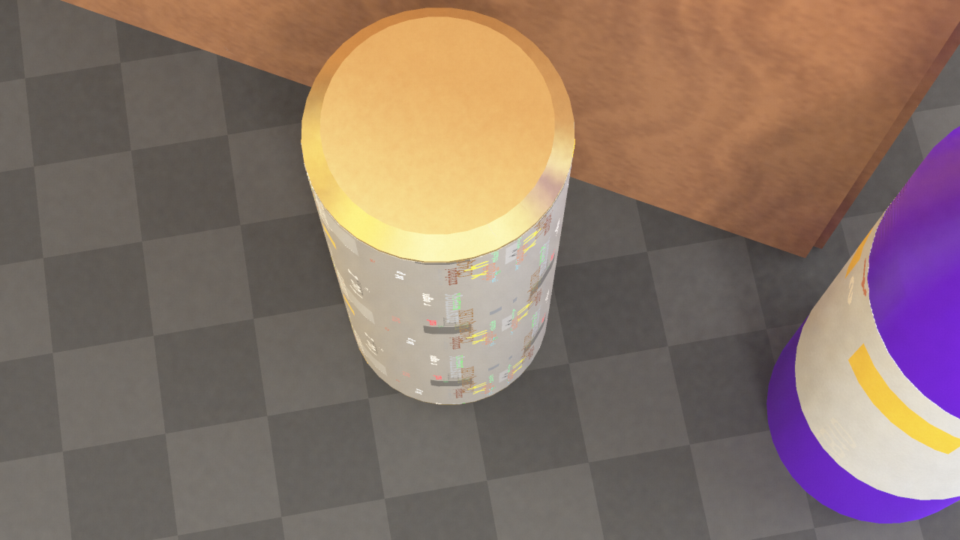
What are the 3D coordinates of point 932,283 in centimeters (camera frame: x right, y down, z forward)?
(8.0, 0.2, 28.0)

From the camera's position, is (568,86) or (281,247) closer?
(568,86)

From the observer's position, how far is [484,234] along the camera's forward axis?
0.972ft

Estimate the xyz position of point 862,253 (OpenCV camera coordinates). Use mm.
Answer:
(79, -3, 324)

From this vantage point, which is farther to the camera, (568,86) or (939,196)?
(568,86)

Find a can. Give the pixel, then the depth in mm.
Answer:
(442, 196), 297 mm

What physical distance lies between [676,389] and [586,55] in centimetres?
10.4

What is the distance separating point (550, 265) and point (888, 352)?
0.078 m

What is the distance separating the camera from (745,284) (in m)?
0.432

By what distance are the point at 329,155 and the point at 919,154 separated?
0.210 m

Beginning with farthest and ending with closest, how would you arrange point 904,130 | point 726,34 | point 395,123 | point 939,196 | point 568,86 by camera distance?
point 904,130 > point 568,86 > point 726,34 > point 395,123 > point 939,196

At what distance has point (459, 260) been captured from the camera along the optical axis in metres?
0.298

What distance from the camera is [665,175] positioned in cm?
41.5

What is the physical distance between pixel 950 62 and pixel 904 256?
0.600 ft

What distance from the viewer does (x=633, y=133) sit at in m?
0.397

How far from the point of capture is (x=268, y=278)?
0.432m

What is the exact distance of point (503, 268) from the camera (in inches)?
12.32

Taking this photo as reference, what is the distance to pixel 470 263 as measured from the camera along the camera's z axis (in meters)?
0.301
